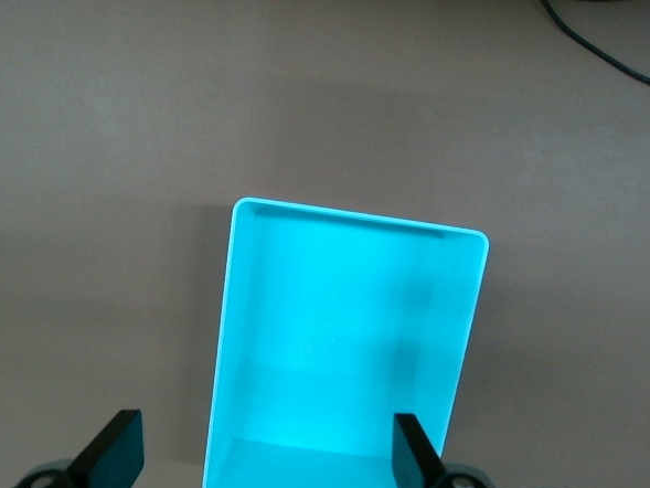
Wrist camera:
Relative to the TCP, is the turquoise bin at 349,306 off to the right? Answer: Yep
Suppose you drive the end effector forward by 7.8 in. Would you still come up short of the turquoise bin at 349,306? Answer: Yep
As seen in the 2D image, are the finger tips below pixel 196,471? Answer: Nope
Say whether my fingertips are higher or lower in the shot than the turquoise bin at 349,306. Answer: Lower
